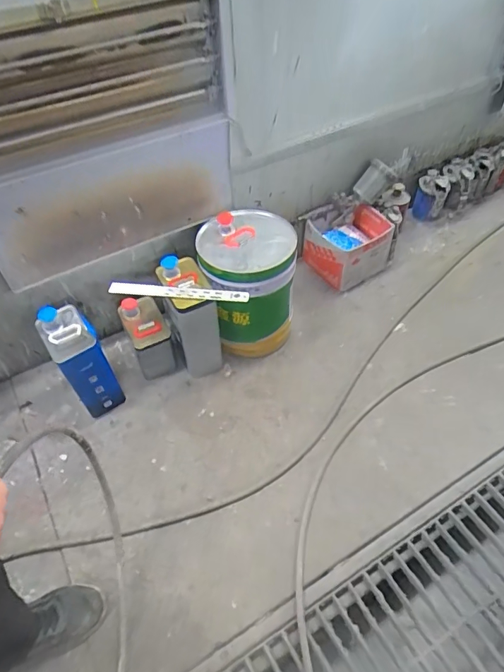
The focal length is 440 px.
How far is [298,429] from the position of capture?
3.962 ft

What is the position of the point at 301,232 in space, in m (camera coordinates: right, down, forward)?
(0.173, -0.360, 1.544)

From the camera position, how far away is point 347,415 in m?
1.24

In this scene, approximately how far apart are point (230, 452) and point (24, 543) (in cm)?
53.4

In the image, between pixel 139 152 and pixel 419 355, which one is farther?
pixel 419 355

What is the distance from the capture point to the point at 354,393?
1.28 meters

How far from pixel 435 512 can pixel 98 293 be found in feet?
3.58

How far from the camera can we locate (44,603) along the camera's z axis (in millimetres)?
938

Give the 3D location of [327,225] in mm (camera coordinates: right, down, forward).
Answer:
(266, -387, 1557)

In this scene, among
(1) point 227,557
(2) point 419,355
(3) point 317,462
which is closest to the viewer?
(1) point 227,557

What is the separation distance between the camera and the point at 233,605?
951 millimetres

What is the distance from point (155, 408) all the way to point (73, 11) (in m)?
0.93

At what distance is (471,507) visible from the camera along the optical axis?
1.08m

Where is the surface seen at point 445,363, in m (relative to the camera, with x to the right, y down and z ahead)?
(0.584, 0.084, 1.338)

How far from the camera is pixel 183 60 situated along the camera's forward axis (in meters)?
1.25

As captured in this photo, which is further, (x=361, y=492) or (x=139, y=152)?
(x=139, y=152)

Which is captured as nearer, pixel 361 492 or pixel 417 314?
pixel 361 492

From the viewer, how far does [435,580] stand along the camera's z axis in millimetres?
1011

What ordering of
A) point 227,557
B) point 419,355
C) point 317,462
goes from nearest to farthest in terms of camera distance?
point 227,557 → point 317,462 → point 419,355

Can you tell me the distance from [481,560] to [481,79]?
5.118 ft

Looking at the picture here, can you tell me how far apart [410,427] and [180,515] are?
2.112ft

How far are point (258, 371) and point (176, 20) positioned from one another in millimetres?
984

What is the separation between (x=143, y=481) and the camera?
1143mm
